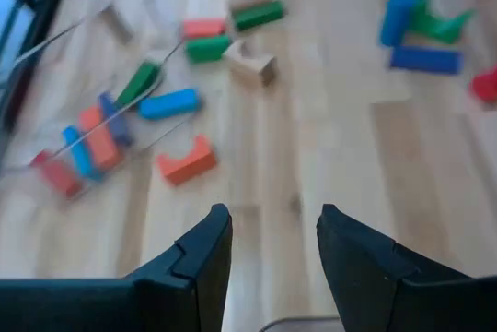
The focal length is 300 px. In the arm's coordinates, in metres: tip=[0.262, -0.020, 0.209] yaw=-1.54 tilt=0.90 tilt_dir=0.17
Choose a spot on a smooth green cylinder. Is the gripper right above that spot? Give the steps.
Smooth green cylinder: pixel (204, 49)
Where the gripper would land: (295, 296)
Offset right in the image ~ -0.093 m
Offset up in the image ~ 0.302 m
Image right, in the arm's axes = (cos(yaw), sin(yaw)) = (cos(-1.54), sin(-1.54)) = (0.031, -1.000)
Image up, in the arm's axes = (-sin(yaw), cos(yaw)) = (1.000, 0.031)
Move = offset right * image right + offset up * image up = -0.093 * (0.031, -1.000) + 0.302 * (1.000, 0.031) = (0.299, 0.102) m
Target = tip + move = (0.262, -0.020) + (0.299, 0.102) = (0.561, 0.082) m
Length of the move = sqrt(0.299**2 + 0.102**2) = 0.316 m
Lined up (within 0.02 m)? 0.316 >= 0.02, so no
